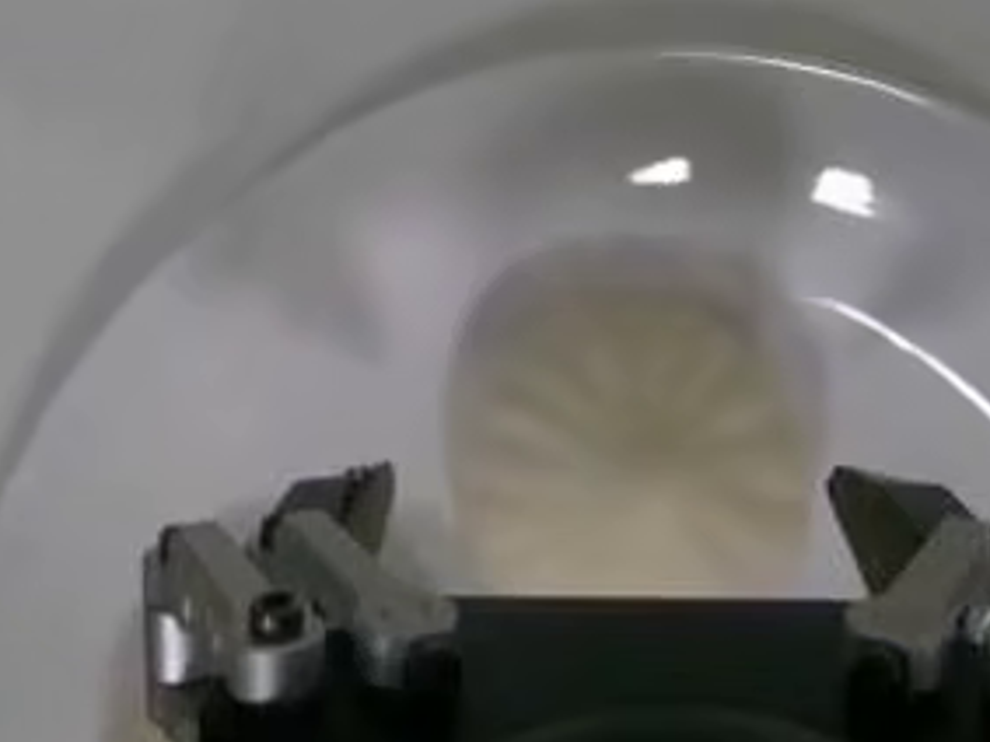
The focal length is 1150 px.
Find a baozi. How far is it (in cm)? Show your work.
Position in the image: (627, 442)
Edge pixels: (446, 416), (820, 416)
Size in the image = 820 − 446 = 374 px
Real size ≈ 8.9 cm
Depth = focal length × real size ÷ size in the image = 1150 × 8.9 ÷ 374 = 27.4 cm
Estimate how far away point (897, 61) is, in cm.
29.1
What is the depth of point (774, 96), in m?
0.267
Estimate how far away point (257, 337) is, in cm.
25.5
